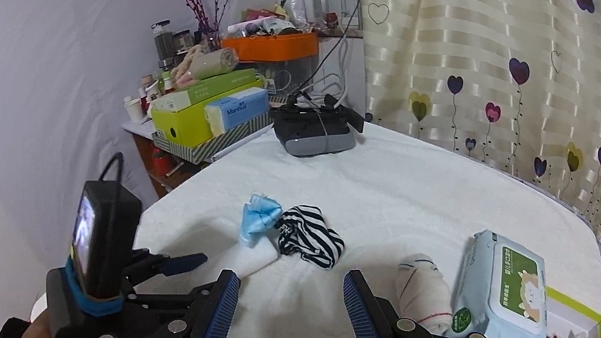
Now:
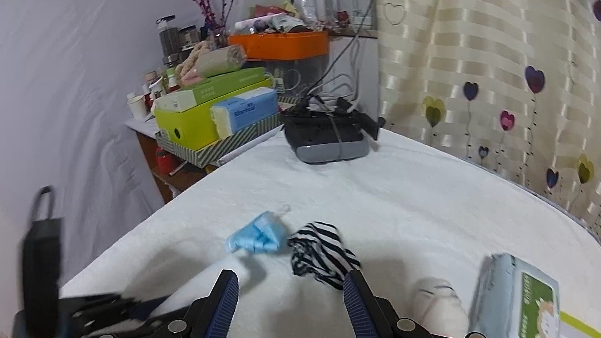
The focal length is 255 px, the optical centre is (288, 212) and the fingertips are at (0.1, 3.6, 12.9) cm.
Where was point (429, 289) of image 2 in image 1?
[409, 262]
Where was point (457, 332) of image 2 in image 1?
[438, 302]
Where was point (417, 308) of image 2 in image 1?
[399, 282]
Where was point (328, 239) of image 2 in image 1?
[312, 220]
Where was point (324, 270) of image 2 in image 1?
[309, 249]
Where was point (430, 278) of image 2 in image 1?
[412, 255]
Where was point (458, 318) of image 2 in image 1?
[439, 289]
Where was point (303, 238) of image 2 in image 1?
[288, 219]
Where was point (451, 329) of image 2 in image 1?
[431, 299]
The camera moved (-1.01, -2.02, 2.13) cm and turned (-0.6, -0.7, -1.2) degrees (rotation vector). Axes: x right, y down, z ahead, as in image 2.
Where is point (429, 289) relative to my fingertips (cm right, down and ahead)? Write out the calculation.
Same point in image 1: (409, 262)
Lens distortion: too large to triangulate
Estimated depth ≈ 19.2 cm
Right of the camera ≈ 12.3 cm
Down from the camera ≈ 6.8 cm
Offset = (right, down, depth) − fingertips = (12.3, 6.8, 19.2) − (0.1, 3.6, 12.9) = (12.2, 3.2, 6.3) cm
Between the fingers? no
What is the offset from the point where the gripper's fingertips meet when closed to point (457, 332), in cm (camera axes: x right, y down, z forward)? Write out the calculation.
Same point in image 1: (438, 302)
Lens distortion: too large to triangulate
Estimated depth ≈ 15.4 cm
Right of the camera ≈ 13.5 cm
Down from the camera ≈ 9.6 cm
Offset = (right, down, depth) − fingertips = (13.5, 9.6, 15.4) − (0.1, 3.6, 12.9) = (13.4, 6.0, 2.5) cm
Between the fingers? no
